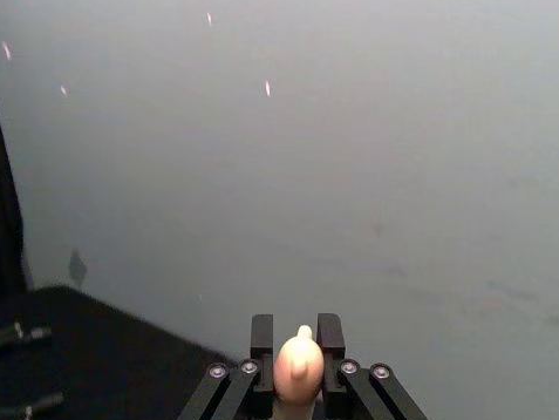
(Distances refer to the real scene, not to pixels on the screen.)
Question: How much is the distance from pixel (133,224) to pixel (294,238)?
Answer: 304 mm.

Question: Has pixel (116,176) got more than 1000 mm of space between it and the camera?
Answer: No.

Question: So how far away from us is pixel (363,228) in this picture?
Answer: 466 mm.

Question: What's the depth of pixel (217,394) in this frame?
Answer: 128 mm.

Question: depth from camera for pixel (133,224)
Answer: 708 mm.

